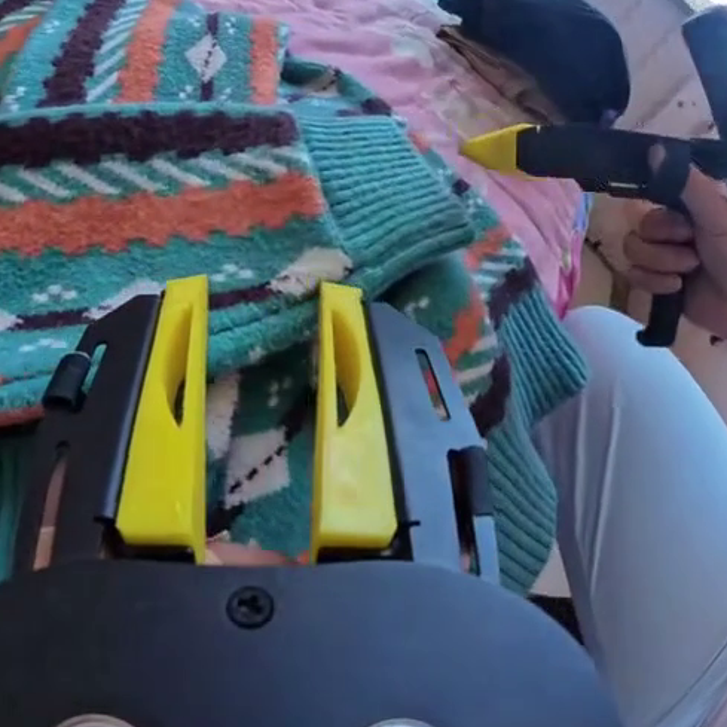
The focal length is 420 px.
How far into the scene is pixel (112, 610), counting from the camera (centimetres)? A rough figure will do.
Approximately 5 centimetres.
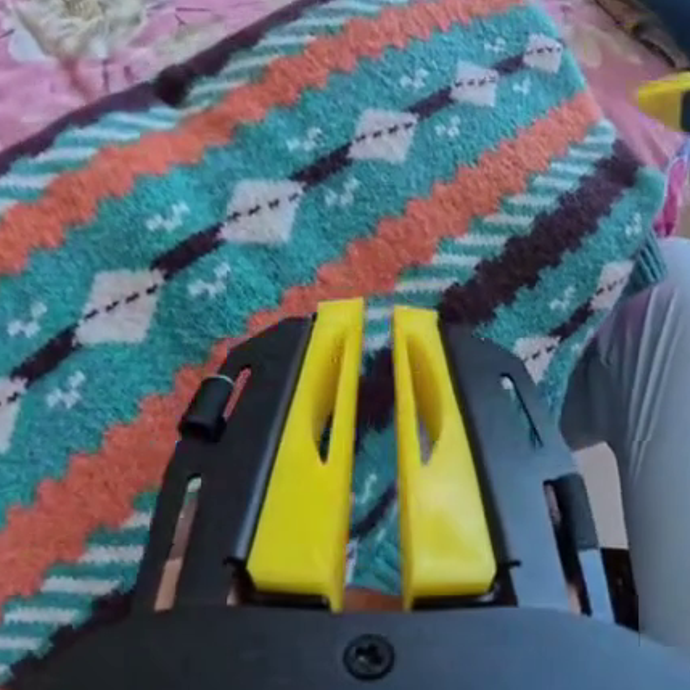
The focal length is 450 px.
How far into the scene is pixel (591, 44), counting from the camera (centimetres)? A rough figure will do.
Approximately 38 centimetres.
